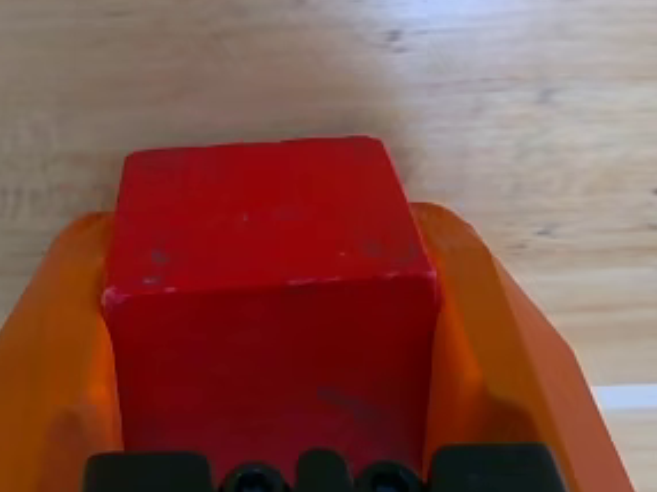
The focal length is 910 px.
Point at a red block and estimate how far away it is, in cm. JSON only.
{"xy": [269, 277], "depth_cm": 11.0}
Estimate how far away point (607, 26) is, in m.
0.137
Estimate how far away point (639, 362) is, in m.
0.167
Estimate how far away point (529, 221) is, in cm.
15.3
